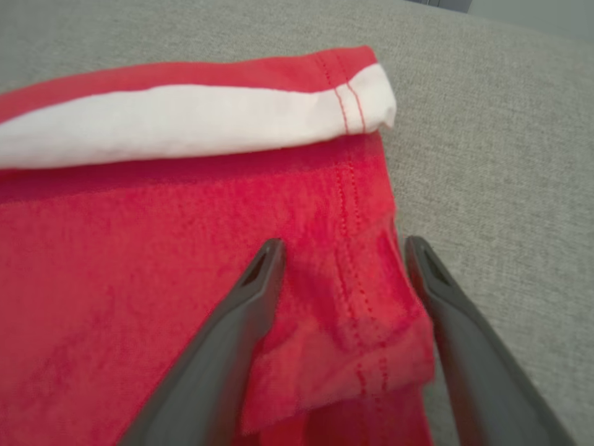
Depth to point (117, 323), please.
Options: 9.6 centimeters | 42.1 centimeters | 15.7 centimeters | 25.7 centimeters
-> 9.6 centimeters
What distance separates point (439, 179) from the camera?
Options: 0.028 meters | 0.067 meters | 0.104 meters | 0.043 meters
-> 0.104 meters
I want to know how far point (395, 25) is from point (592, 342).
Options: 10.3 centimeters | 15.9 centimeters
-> 15.9 centimeters
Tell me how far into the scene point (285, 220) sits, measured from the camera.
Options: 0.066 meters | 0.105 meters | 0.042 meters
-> 0.105 meters
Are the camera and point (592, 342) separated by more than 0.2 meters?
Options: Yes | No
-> No
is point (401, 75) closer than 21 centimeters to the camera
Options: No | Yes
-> Yes
